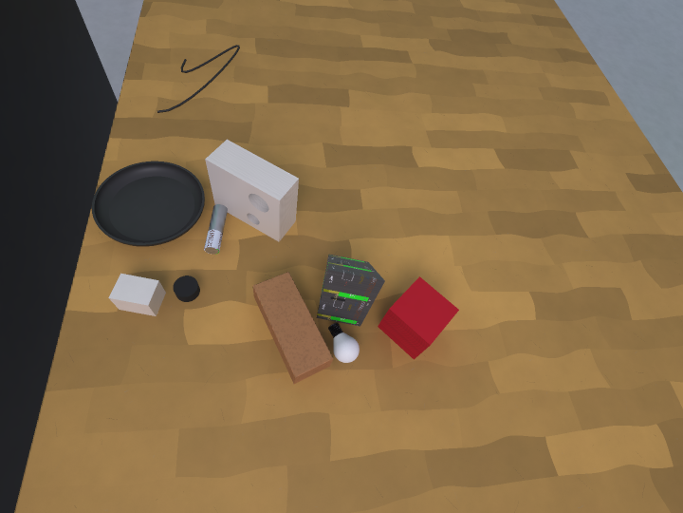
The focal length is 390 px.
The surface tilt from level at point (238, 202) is 90 deg.
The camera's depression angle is 59 deg.
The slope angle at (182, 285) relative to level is 0 deg.
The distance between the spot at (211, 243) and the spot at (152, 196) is 5 inches.
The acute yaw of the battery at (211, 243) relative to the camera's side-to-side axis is 89 deg.
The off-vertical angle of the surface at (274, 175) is 90 deg.
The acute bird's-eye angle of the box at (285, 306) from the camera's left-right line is 62 deg.
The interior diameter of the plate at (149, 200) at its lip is 5 inches.
